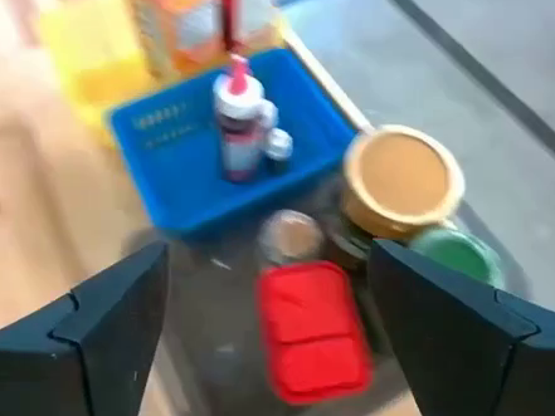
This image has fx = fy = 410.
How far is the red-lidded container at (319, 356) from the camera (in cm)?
20.9
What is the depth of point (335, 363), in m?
0.197
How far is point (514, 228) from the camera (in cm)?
94.3
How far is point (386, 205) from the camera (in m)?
0.205
